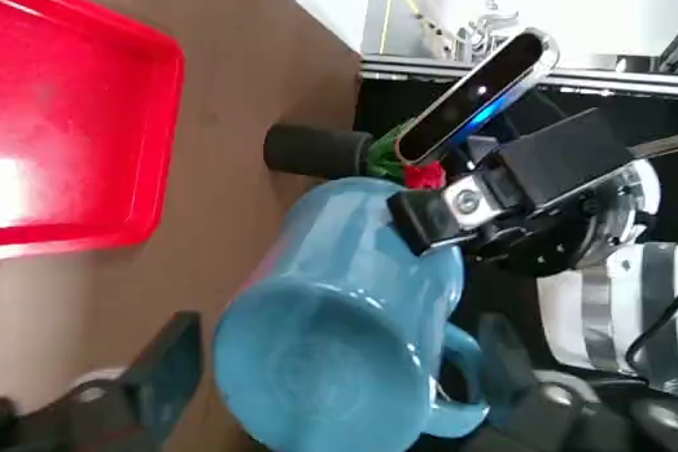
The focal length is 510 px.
Tell me if the tool tip is pointed at the blue mug at [328, 336] with no more than 3cm of miss.
Yes.

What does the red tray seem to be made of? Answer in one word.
Plastic

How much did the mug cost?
The photo can't tell.

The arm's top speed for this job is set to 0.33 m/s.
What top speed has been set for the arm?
The arm's top speed is set to 0.33 m/s.

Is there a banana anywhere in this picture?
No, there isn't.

